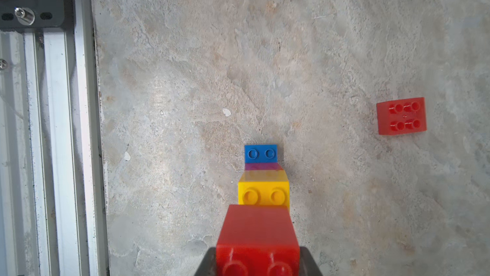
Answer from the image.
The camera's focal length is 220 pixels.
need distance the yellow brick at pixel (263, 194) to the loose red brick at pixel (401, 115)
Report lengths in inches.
Approximately 6.9 inches.
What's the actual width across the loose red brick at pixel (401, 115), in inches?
Roughly 1.2 inches.
